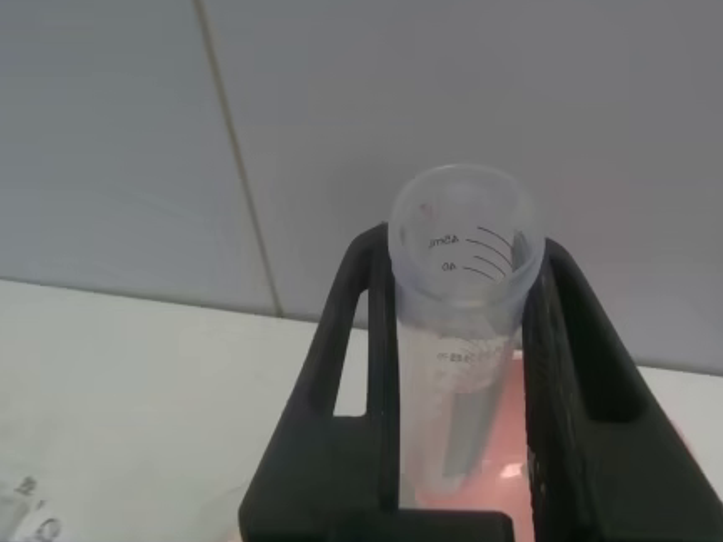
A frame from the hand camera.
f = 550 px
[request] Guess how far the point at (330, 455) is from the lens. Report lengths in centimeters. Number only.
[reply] 7
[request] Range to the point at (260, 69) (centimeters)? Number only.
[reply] 31
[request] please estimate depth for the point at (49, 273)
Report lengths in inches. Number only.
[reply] 20
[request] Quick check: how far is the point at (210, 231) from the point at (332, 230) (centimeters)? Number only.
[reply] 10
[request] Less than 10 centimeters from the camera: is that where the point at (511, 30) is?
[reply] No.
